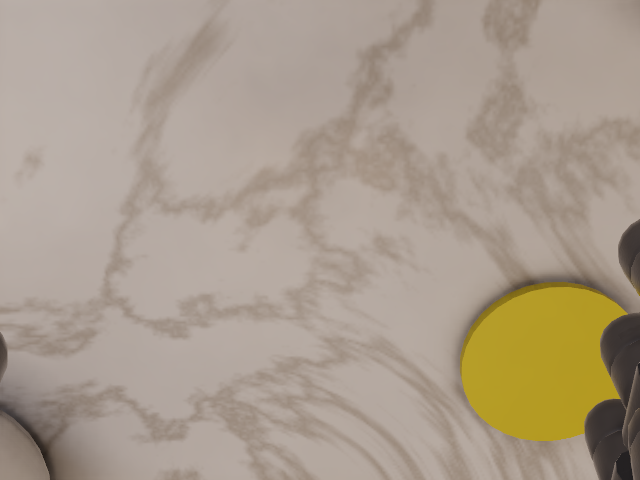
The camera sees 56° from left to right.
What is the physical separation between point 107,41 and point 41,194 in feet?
0.320

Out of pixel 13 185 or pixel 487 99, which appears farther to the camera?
pixel 13 185

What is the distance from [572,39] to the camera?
12.19 inches

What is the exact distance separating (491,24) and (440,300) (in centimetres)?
16.1

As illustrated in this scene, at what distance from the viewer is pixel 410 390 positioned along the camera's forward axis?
1.285 ft

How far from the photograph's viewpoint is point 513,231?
349 mm

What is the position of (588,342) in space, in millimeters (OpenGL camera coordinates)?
(162, -62, -359)

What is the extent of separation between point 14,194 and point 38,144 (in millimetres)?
35

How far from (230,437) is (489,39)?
29.9cm

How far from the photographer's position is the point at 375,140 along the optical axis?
0.330m

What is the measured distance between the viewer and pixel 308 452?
411 millimetres

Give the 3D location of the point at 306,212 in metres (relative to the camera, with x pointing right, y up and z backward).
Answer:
(-0.008, 0.016, -0.346)

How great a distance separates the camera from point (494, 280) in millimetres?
361

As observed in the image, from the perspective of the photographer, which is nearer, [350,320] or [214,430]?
[350,320]

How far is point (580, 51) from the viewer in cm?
31.2

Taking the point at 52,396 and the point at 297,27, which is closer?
the point at 297,27

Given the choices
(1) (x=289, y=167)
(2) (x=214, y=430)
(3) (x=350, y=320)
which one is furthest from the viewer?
(2) (x=214, y=430)

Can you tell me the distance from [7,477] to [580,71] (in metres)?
0.403

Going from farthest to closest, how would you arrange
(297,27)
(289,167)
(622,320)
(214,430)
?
(214,430) → (289,167) → (297,27) → (622,320)

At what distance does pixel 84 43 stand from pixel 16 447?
25.6 cm

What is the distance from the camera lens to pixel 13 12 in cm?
30.8

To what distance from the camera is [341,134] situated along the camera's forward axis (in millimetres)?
329

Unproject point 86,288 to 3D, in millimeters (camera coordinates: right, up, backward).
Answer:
(-144, -30, -366)
